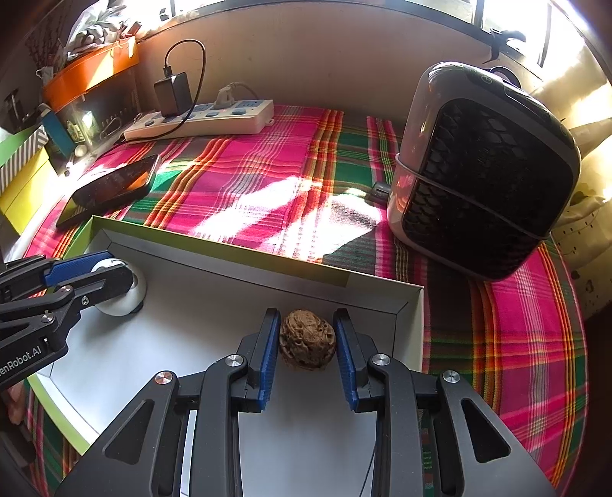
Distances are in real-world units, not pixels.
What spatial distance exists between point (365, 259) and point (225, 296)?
0.094 m

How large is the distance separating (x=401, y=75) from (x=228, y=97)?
262mm

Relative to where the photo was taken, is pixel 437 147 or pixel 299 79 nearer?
pixel 437 147

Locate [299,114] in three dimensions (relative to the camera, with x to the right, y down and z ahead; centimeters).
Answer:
(-0.7, -21.0, 30.3)

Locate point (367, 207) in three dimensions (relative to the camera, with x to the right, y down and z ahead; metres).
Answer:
(0.051, -0.040, 0.184)

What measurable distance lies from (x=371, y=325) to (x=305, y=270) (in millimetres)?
51

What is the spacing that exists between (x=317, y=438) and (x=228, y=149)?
27.3 centimetres

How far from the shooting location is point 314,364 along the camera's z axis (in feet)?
0.310

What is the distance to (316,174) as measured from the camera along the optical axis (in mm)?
211

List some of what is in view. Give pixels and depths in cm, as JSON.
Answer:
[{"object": "brown walnut", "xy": [308, 339], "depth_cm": 9.6}, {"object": "small heater", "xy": [486, 172], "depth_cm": 8.8}]

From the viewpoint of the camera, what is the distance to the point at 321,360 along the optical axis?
9.5cm

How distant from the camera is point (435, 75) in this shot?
8.0 cm

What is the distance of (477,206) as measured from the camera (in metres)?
0.102

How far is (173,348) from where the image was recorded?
0.377ft

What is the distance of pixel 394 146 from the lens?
0.837ft

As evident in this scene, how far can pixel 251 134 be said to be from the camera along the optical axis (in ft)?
0.857

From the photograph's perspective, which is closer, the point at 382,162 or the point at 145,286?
the point at 145,286

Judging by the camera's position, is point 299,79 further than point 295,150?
Yes
